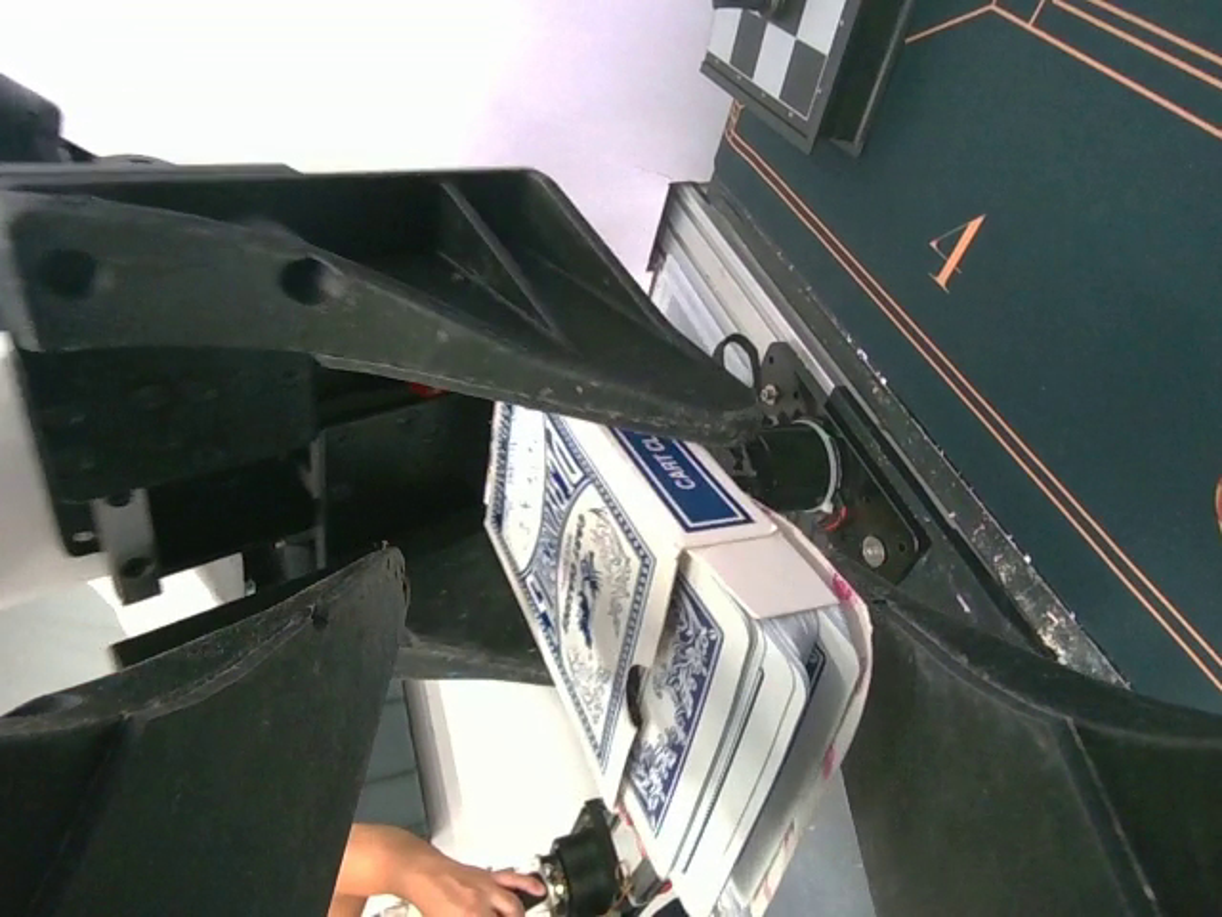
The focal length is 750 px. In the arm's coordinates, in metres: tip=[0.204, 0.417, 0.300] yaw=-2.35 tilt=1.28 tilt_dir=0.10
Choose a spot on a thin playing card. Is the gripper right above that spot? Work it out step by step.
Thin playing card: pixel (592, 587)
Spot straight below the gripper: (604, 565)
Offset right in the picture ≈ 0.009 m
Offset up in the picture ≈ -0.001 m
Picture right, in the arm's axes = (cos(yaw), sin(yaw)) = (cos(-2.35), sin(-2.35)) = (-0.703, -0.711)
Picture up, in the arm's axes = (-sin(yaw), cos(yaw)) = (0.711, -0.703)
Move = offset right · picture right + offset up · picture up = 0.009 · (-0.703, -0.711) + (-0.001) · (0.711, -0.703) = (-0.007, -0.006) m
Goal = tip + move = (0.204, 0.417) + (-0.007, -0.006) = (0.197, 0.411) m
Length of the move = √((-0.007)² + (-0.006)²) = 0.009 m
Lined up (within 0.02 m)? 0.009 < 0.02, so yes
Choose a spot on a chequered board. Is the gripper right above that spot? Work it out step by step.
Chequered board: pixel (774, 62)
Spot straight below the gripper: (604, 565)
Offset right in the picture ≈ -0.310 m (as if seen from straight overhead; perspective puts the point's pixel right of the landing spot)
Offset up in the picture ≈ 0.203 m
Picture right, in the arm's axes = (cos(yaw), sin(yaw)) = (cos(-2.35), sin(-2.35)) = (-0.703, -0.711)
Picture up, in the arm's axes = (-sin(yaw), cos(yaw)) = (0.711, -0.703)
Move = offset right · picture right + offset up · picture up = -0.310 · (-0.703, -0.711) + 0.203 · (0.711, -0.703) = (0.362, 0.078) m
Goal = tip + move = (0.204, 0.417) + (0.362, 0.078) = (0.566, 0.495) m
Length of the move = √(0.362² + 0.078²) = 0.370 m
Lined up (within 0.02 m)? 0.370 ≥ 0.02, so no
